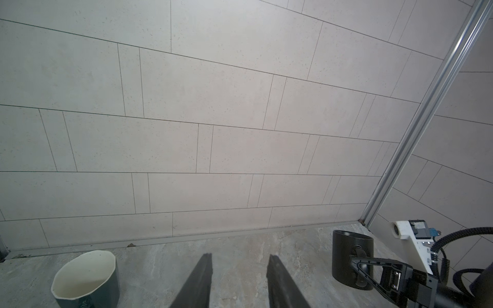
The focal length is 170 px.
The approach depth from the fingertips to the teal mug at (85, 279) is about 14.2 cm.
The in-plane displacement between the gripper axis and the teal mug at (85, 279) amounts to 28.9 cm to the left and 24.4 cm down.
